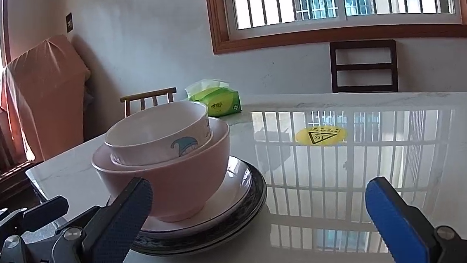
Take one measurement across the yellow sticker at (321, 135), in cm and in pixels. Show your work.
Physical size ≈ 9.7 cm
Edge pixels: (295, 135), (347, 135)
Size in the image = 347 - 295 = 52 px
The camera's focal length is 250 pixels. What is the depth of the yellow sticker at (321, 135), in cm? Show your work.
Distance from the camera = focal length × physical size / size in the image = 250 × 9.7 / 52 = 46.6 cm
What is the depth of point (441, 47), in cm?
101.1
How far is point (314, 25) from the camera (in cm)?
133.7
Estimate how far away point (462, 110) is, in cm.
45.0
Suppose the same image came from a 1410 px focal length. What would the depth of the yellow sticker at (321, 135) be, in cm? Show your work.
Distance from the camera = focal length × physical size / size in the image = 1410 × 9.7 / 52 = 263.0 cm
